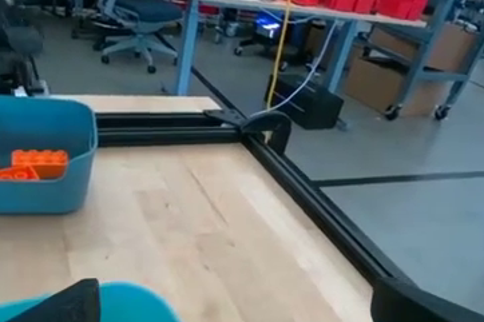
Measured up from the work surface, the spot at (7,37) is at nineteen centimetres.
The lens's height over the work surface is thirty centimetres.
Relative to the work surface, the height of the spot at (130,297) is seven centimetres.
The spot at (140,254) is zero centimetres above the work surface.
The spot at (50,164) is three centimetres above the work surface.
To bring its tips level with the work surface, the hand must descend twenty-two centimetres.
